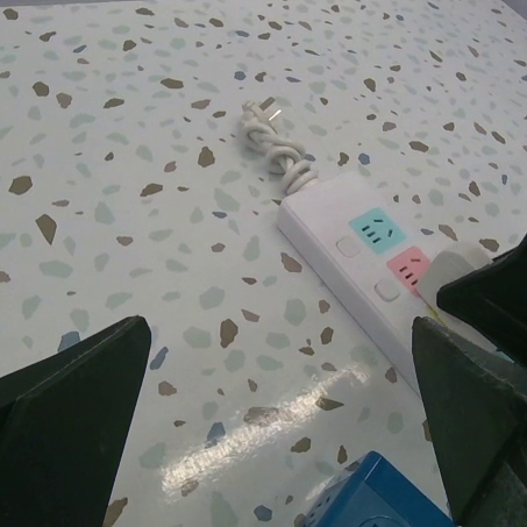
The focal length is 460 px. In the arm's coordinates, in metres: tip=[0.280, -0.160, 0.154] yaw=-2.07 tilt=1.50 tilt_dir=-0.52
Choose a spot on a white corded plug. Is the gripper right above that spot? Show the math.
White corded plug: pixel (285, 154)
Going straight down, the gripper lands at: (237, 443)
Gap right in the picture ≈ 0.021 m
Gap up in the picture ≈ 0.231 m
Picture right, in the arm's axes = (cos(yaw), sin(yaw)) = (cos(-2.07), sin(-2.07)) = (-0.479, -0.878)
Picture up, in the arm's axes = (-sin(yaw), cos(yaw)) = (0.878, -0.479)
Move = gap right · picture right + gap up · picture up = 0.021 · (-0.479, -0.878) + 0.231 · (0.878, -0.479) = (0.193, -0.129) m
New position = tip + move = (0.280, -0.160) + (0.193, -0.129) = (0.473, -0.289) m
Distance to move = √(0.193² + (-0.129)²) = 0.232 m
Lined up (within 0.02 m)? 0.232 ≥ 0.02, so no
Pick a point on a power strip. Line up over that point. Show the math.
Power strip: pixel (370, 258)
Going straight down, the gripper lands at: (237, 443)
Gap right in the picture ≈ 0.083 m
Gap up in the picture ≈ 0.122 m
Picture right, in the arm's axes = (cos(yaw), sin(yaw)) = (cos(-2.07), sin(-2.07)) = (-0.479, -0.878)
Picture up, in the arm's axes = (-sin(yaw), cos(yaw)) = (0.878, -0.479)
Move = gap right · picture right + gap up · picture up = 0.083 · (-0.479, -0.878) + 0.122 · (0.878, -0.479) = (0.067, -0.131) m
New position = tip + move = (0.280, -0.160) + (0.067, -0.131) = (0.347, -0.291) m
Distance to move = √(0.067² + (-0.131)²) = 0.147 m
Lined up to begin with (within 0.02 m)? 0.147 ≥ 0.02, so no
